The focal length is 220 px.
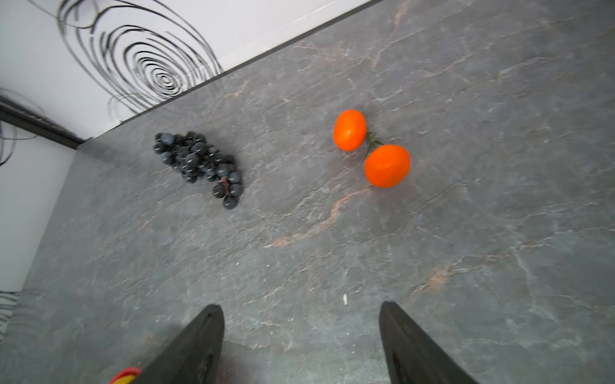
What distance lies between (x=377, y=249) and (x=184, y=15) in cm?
48.6

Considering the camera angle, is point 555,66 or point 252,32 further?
point 252,32

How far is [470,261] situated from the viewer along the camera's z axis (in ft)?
0.607

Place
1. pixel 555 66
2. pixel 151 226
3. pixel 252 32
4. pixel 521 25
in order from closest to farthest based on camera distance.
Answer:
pixel 555 66 < pixel 521 25 < pixel 151 226 < pixel 252 32

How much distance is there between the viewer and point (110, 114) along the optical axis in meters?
0.597

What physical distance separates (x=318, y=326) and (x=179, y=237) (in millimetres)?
252

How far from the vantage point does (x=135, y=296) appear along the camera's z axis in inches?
13.42

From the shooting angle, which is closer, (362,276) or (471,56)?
(362,276)

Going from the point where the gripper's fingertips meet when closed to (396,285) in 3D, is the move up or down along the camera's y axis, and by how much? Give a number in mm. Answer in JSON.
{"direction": "down", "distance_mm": 34}

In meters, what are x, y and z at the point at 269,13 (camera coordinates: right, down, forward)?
(-0.055, -0.293, 0.379)

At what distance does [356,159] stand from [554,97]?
0.184 meters

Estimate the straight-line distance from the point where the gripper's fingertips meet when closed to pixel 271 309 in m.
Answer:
0.171

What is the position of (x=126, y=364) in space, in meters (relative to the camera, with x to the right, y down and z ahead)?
(-0.247, 0.232, 0.305)

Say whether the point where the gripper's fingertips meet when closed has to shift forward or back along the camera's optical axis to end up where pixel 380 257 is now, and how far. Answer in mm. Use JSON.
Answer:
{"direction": "forward", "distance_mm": 121}

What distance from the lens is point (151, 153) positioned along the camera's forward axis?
45.6cm

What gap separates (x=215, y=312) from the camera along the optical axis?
8.6 cm

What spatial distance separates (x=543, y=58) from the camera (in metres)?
0.211

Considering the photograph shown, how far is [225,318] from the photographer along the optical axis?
0.864 feet

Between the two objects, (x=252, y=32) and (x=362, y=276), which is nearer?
(x=362, y=276)

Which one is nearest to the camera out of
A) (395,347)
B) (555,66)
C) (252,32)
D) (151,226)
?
(395,347)

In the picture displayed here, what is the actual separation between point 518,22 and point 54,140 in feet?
3.426

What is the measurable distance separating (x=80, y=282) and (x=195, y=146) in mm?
369

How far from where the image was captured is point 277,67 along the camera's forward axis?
0.376m

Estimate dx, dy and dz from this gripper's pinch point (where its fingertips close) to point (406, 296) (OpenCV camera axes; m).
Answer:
(0.098, 0.040, 0.102)

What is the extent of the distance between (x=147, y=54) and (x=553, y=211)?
26.11 inches

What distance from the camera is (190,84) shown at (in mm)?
510

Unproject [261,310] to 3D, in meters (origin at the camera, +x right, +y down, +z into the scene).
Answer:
(-0.045, 0.130, 0.248)
